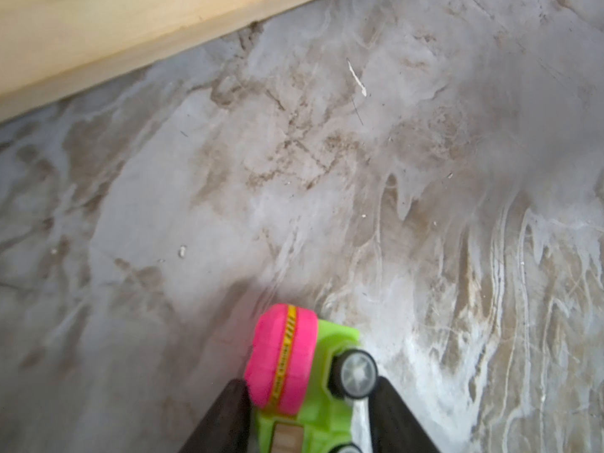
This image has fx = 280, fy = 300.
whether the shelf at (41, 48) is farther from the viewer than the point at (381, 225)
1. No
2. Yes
1
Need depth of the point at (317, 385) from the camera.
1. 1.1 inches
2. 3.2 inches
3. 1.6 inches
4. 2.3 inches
2
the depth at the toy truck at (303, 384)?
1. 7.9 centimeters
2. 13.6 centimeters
1
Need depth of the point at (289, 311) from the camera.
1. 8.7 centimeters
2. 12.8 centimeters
1
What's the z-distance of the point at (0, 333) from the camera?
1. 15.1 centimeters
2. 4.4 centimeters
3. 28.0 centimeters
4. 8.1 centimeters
4
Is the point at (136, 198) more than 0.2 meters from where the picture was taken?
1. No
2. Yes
1
